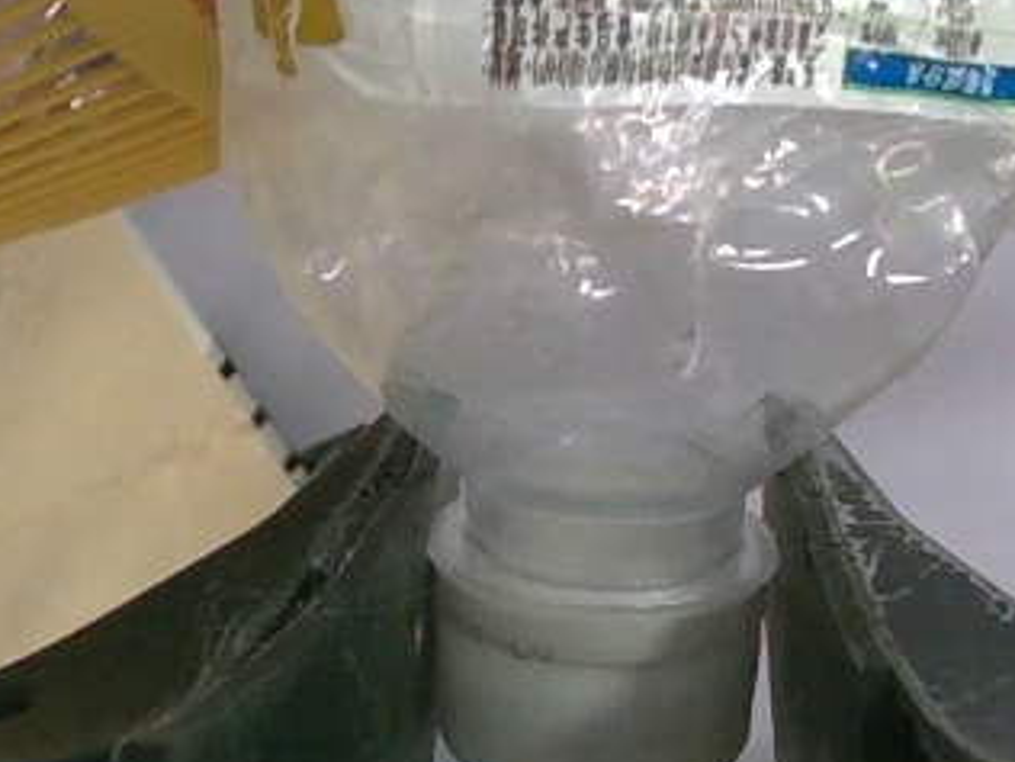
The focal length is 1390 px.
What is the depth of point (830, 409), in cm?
10.7
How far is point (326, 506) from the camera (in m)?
0.110
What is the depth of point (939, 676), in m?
0.077
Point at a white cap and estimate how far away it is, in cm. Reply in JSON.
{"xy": [589, 673], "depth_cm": 10.7}
